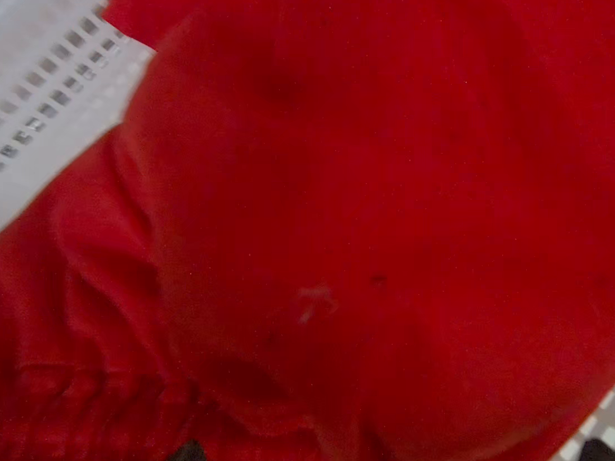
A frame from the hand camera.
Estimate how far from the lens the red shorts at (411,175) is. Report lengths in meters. 0.107 meters
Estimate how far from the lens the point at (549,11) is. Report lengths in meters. 0.094 meters
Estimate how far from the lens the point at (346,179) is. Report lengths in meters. 0.112 meters
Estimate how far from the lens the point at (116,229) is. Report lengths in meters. 0.157 meters
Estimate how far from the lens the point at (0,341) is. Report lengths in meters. 0.161 meters
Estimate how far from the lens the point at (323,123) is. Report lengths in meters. 0.117 meters
